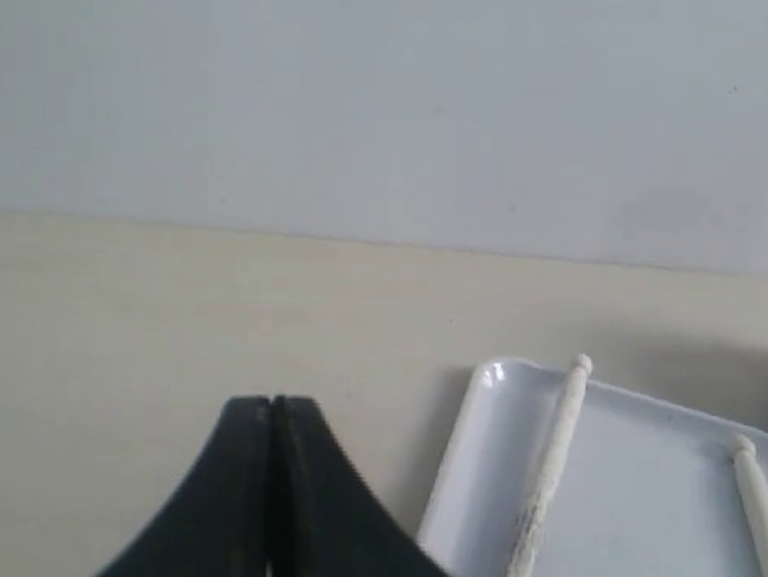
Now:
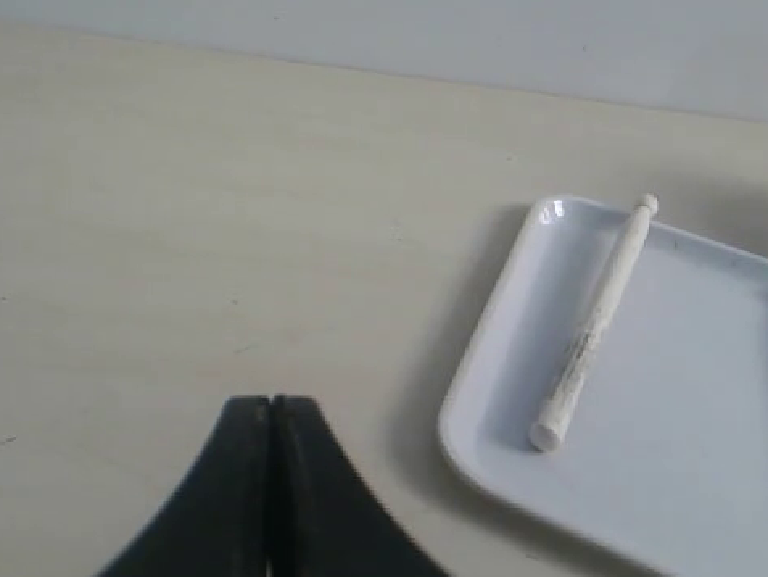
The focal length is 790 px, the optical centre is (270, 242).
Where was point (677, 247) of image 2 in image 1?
[615, 405]
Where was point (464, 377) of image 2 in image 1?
hidden
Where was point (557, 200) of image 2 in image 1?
[498, 363]
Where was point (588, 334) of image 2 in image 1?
[535, 506]
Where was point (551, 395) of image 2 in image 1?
[503, 576]
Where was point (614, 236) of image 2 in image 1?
[554, 397]
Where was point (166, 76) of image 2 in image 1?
[118, 253]
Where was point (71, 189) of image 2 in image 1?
[21, 377]
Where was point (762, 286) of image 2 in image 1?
[699, 441]
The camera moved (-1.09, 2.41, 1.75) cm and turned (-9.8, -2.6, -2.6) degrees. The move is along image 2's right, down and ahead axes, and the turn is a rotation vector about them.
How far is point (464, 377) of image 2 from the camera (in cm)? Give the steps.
Match in image 1: hidden, so can't triangulate
Estimated depth ≈ 38.1 cm
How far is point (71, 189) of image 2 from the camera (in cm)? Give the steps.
Match in image 1: (21, 377)
Lens distortion: small
Corrected for the turn = (21, 377) rotated by (9.8, 2.6, 2.6) degrees = (60, 229)
Shift in y = 229 - 189 = 40 px
Pixels from centre = 229 - 242 = -13 px
Depth = (focal length × move down - pixels from centre × move ahead) / shift = (790 × 2.41 - (-13) × 1.75) / 40 = (1903.9 - (-22.75)) / 40 = 1926.65 / 40 = 48.2 cm
